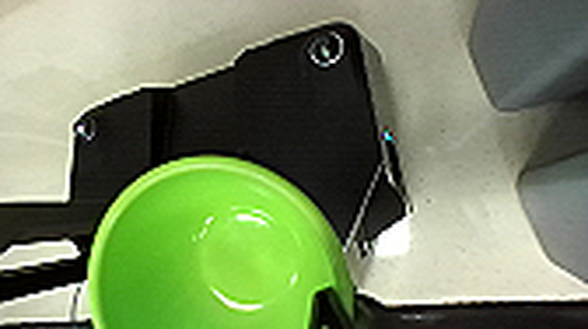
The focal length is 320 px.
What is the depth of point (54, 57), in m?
1.162
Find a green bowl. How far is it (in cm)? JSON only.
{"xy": [215, 250], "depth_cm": 18.2}
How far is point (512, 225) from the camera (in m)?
0.629
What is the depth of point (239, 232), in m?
0.180
